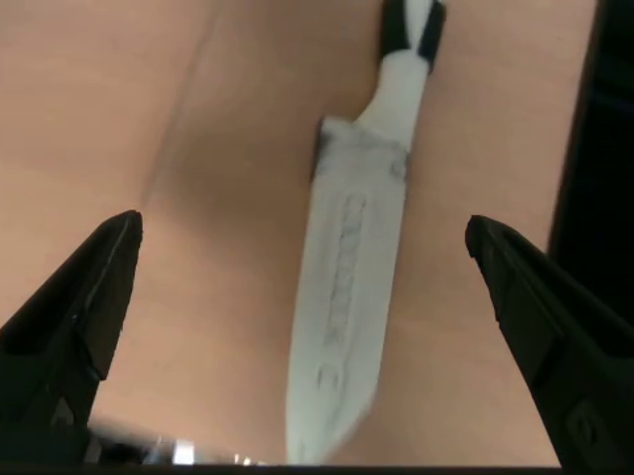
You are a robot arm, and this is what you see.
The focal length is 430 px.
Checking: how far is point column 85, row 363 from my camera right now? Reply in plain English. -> It's 8.6 centimeters away.
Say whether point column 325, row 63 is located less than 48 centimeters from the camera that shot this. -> yes
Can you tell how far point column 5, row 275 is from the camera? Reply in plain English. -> It's roughly 17.9 centimeters from the lens.
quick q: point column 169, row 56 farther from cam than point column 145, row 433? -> yes
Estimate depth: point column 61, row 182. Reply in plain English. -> 19.0 centimeters, roughly.
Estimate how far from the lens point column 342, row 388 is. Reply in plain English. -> 18.9 centimeters, roughly.
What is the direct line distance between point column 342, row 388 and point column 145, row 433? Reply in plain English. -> They're about 8.6 centimeters apart.
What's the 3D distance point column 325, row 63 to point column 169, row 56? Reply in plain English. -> My estimate is 7.8 centimeters.
